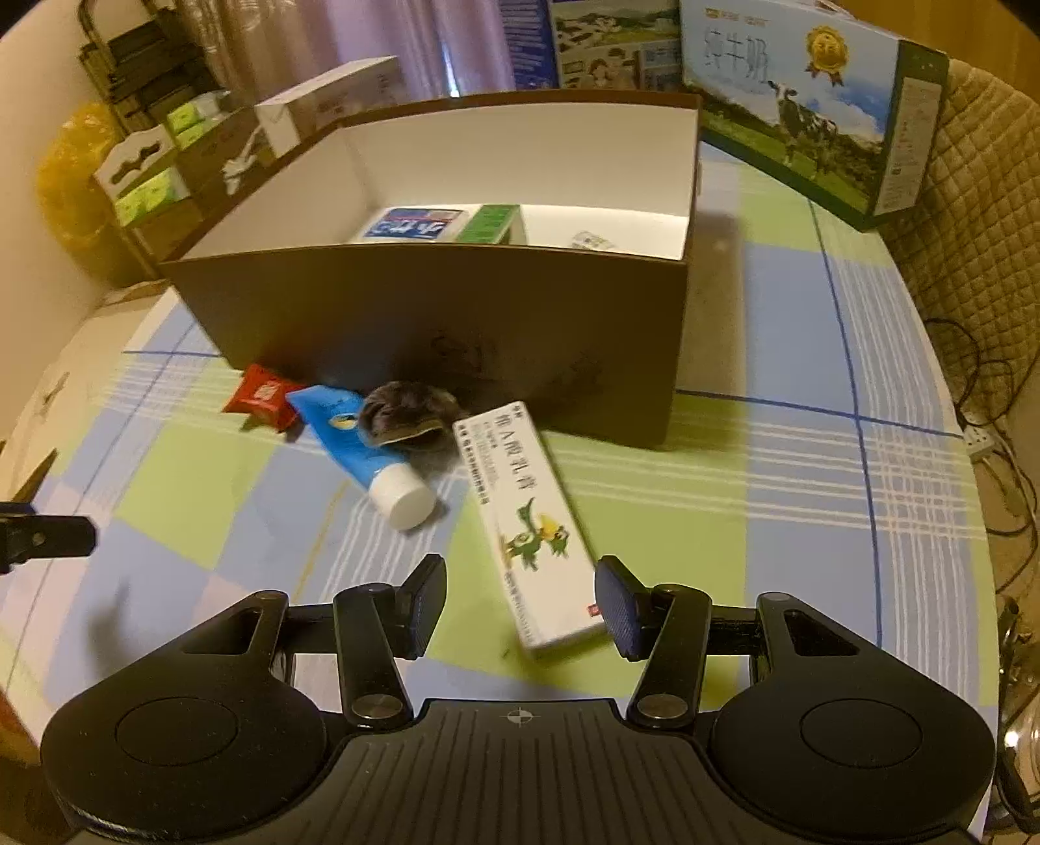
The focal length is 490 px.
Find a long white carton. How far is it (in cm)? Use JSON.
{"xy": [539, 552], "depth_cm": 20.7}
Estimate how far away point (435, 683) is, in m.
0.203
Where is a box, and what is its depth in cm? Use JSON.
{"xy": [825, 101], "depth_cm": 28.5}
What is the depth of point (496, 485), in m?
0.230
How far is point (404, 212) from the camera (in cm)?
38.4
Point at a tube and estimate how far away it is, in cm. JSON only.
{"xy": [402, 497], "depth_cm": 23.3}
